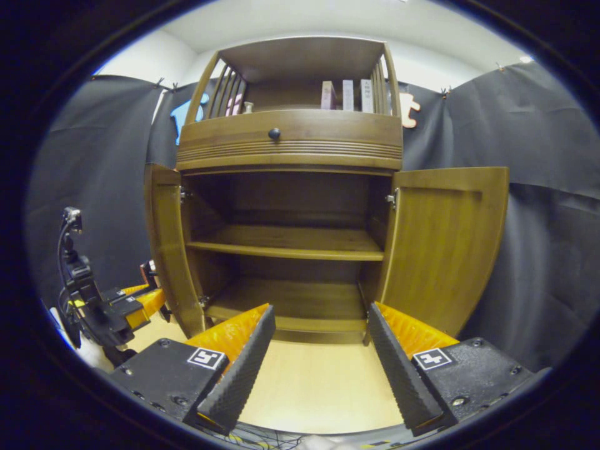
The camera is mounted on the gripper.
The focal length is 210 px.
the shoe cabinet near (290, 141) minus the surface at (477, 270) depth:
25.1 cm.
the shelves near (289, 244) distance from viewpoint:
55.9 cm.
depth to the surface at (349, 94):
55.1 cm.
